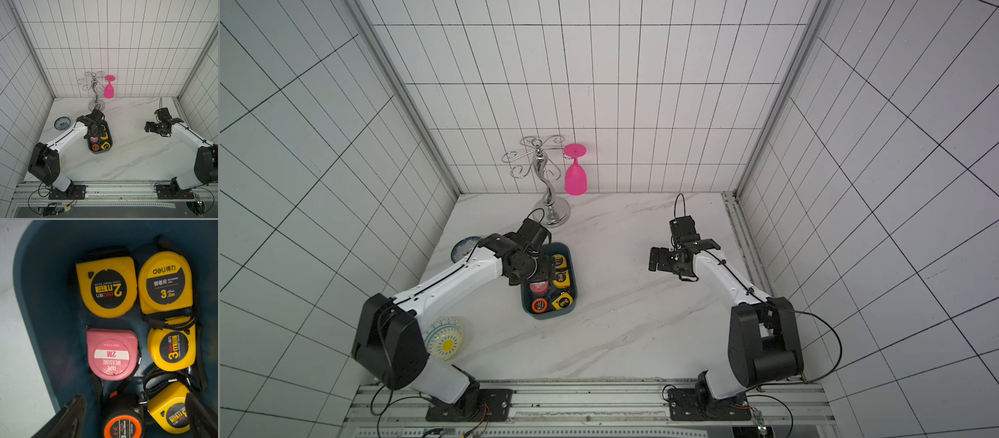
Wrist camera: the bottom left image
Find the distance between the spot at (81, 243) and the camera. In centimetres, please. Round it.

Approx. 11 centimetres

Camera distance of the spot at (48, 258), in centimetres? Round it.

Approx. 11 centimetres

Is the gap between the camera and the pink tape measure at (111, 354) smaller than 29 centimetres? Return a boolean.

True

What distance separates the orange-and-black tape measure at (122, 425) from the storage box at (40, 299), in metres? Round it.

Approx. 0.15 metres

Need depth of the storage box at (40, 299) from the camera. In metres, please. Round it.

Approx. 0.11 metres

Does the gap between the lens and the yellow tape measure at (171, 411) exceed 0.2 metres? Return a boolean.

False

